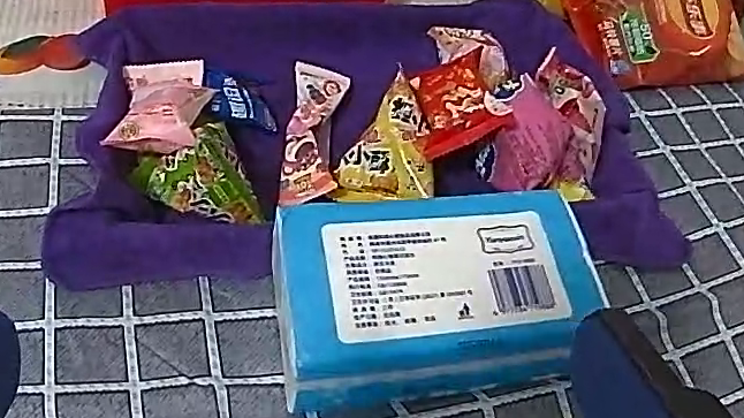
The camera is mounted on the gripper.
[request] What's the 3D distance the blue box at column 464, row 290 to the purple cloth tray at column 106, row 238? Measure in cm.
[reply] 17.9 cm.
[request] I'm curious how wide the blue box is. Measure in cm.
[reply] 9.6 cm.
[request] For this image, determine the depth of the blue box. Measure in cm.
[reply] 31.2 cm.
